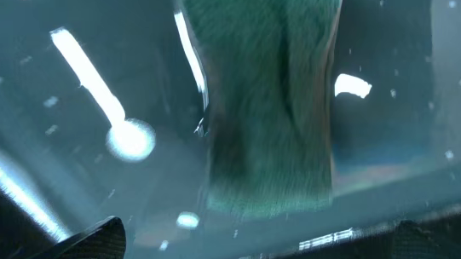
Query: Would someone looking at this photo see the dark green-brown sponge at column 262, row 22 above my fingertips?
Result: yes
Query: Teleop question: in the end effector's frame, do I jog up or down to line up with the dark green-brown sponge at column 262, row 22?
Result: up
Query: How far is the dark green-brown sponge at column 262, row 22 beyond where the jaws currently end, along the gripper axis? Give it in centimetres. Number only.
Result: 3.3
